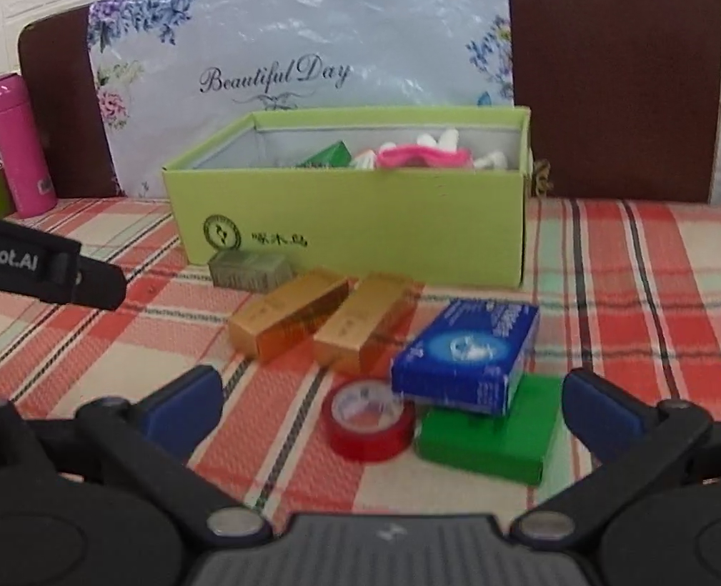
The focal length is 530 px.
Q1. Would the surface at 664,233 be more than 18 centimetres from the camera in this shot?
A1. yes

Q2. Does the surface at 591,14 fall at a range of less than 30 centimetres from the camera?
A2. no

Q3. If I drew a straight line from the surface at 664,233 to the surface at 669,171, how long would it be?
A3. They're about 9.7 centimetres apart.

Q4. Depth to the surface at 647,466, please.
A4. 6.8 centimetres.

Q5. Guess how far the surface at 669,171 is from the lens.
A5. It's roughly 44.1 centimetres from the lens.

Q6. At what distance from the camera does the surface at 194,50 appear?
A6. Looks like 50.5 centimetres.

